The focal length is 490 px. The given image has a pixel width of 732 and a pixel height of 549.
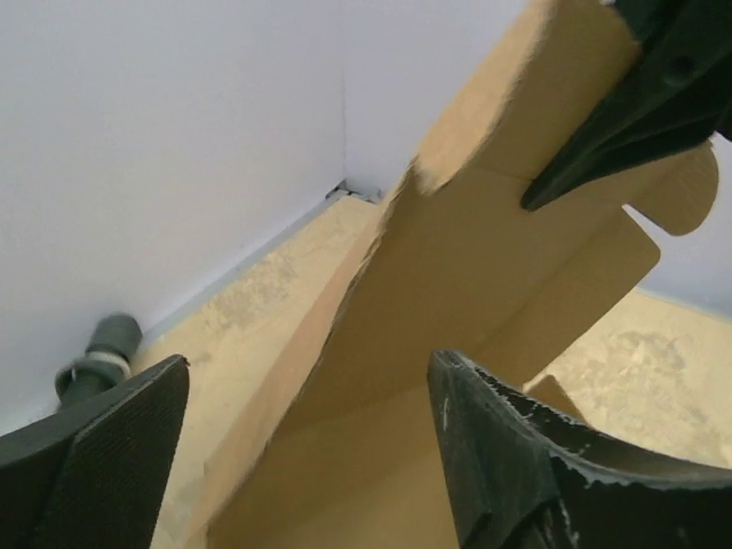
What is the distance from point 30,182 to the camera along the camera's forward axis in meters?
0.448

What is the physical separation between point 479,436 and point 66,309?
1.786 feet

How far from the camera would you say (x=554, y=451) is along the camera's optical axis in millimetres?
77

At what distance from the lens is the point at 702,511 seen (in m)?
0.048

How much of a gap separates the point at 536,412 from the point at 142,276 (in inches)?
23.07

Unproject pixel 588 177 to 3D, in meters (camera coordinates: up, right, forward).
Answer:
(0.042, 0.096, 0.216)

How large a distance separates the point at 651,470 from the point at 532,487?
0.021 metres

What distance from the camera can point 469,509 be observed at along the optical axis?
4.53 inches

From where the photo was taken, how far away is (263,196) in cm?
74.2

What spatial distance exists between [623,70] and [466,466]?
5.88 inches

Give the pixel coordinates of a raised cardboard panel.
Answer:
(467, 263)

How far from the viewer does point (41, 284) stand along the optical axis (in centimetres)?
48.8

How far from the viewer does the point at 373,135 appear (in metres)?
0.843

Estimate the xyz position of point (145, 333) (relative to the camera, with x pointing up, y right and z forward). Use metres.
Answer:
(-0.074, -0.278, 0.603)

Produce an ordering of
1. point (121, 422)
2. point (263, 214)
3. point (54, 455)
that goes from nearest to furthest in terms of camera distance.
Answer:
point (54, 455)
point (121, 422)
point (263, 214)

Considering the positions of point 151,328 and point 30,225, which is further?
point 151,328

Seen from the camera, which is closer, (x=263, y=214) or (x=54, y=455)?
(x=54, y=455)

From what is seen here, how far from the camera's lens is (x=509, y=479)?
0.090m
